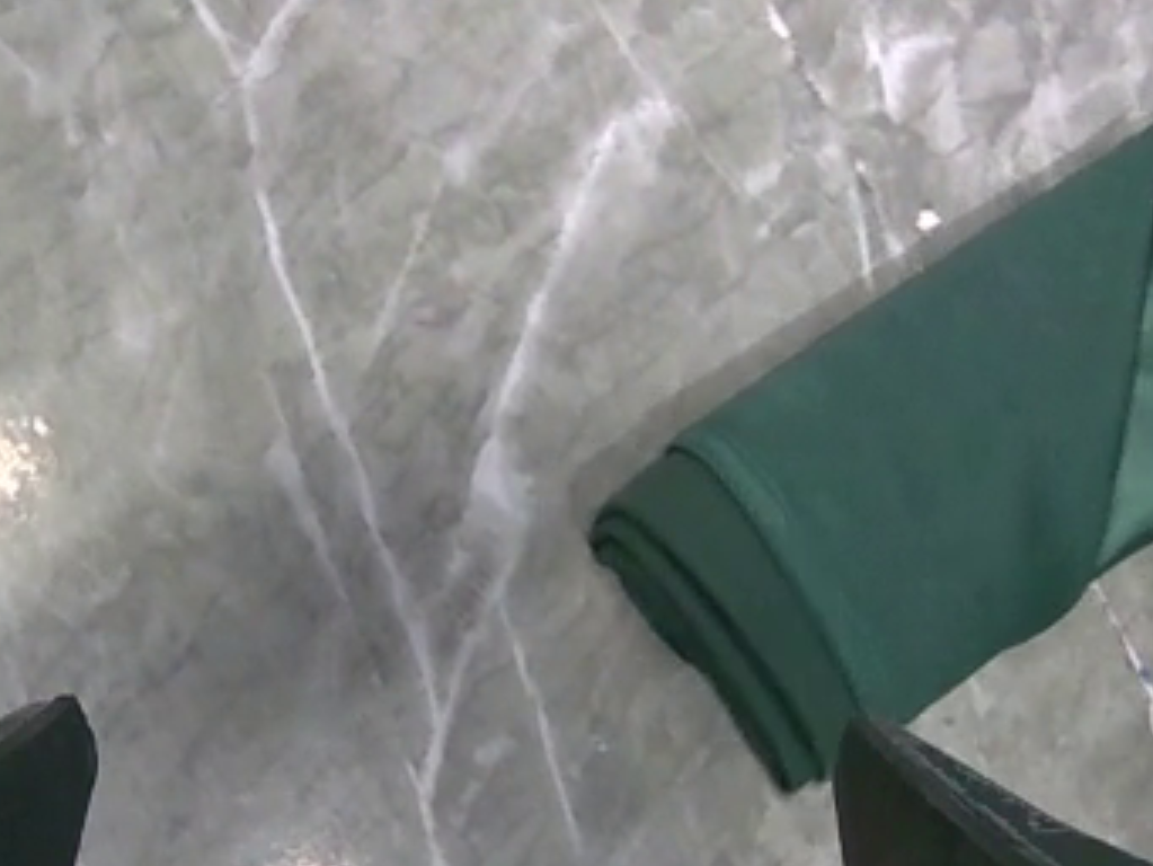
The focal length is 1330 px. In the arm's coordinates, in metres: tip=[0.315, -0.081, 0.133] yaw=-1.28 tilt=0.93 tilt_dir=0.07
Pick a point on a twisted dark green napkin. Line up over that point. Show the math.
Twisted dark green napkin: pixel (924, 485)
Going straight down, the gripper lands at: (310, 680)
Error right in the picture ≈ 0.120 m
Error up in the picture ≈ 0.041 m
Picture right, in the arm's axes = (cos(yaw), sin(yaw)) = (cos(-1.28), sin(-1.28)) = (0.287, -0.958)
Picture up, in the arm's axes = (-sin(yaw), cos(yaw)) = (0.958, 0.287)
Move = error right · picture right + error up · picture up = 0.120 · (0.287, -0.958) + 0.041 · (0.958, 0.287) = (0.074, -0.103) m
Goal = tip + move = (0.315, -0.081) + (0.074, -0.103) = (0.389, -0.184) m
Length of the move = √(0.074² + (-0.103)²) = 0.127 m
Lined up already (within 0.02 m)? 0.127 ≥ 0.02, so no
